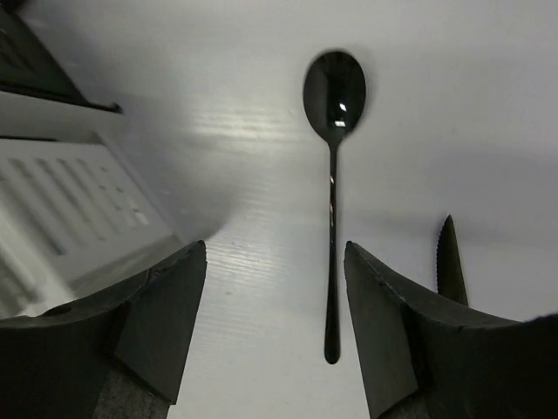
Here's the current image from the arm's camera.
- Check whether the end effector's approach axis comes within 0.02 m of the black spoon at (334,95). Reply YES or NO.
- NO
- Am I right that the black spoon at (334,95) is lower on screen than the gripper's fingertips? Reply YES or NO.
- NO
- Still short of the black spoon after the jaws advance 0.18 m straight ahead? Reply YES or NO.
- NO
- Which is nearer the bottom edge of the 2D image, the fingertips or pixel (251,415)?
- pixel (251,415)
